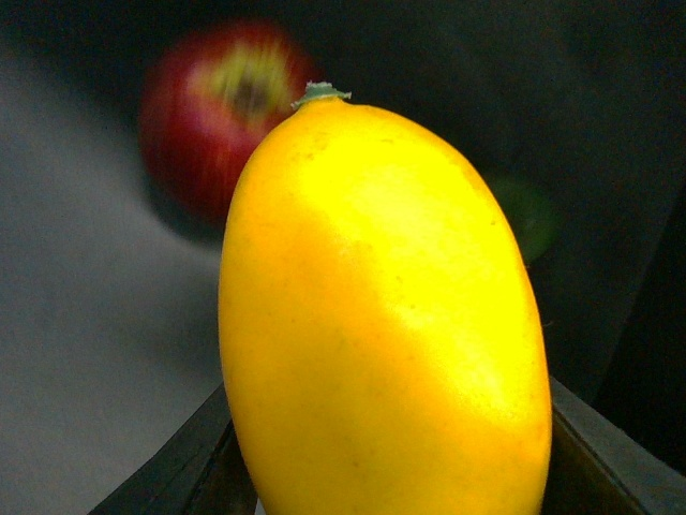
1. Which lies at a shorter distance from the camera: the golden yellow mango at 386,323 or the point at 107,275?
Pretty sure it's the golden yellow mango at 386,323.
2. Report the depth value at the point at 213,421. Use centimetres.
The depth is 6.9 cm.
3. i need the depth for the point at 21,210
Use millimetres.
Around 188 mm.
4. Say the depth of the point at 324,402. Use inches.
Roughly 2.4 in from the viewpoint.
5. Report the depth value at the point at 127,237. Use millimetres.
Its depth is about 200 mm.
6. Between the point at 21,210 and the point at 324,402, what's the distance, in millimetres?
194 mm or so.
